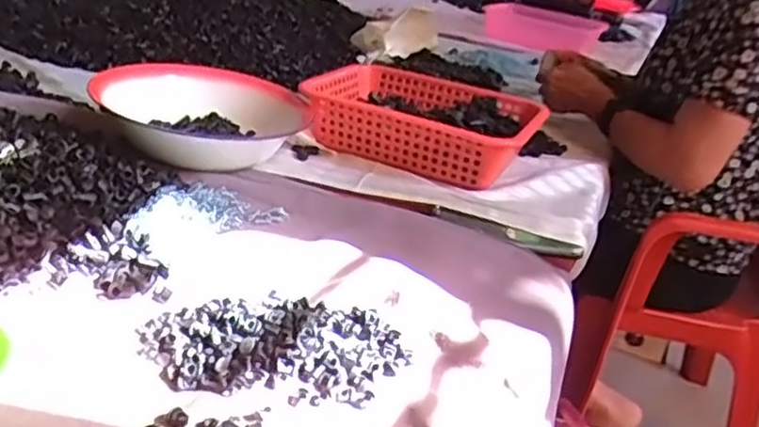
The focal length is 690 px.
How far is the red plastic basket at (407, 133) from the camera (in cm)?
97.0
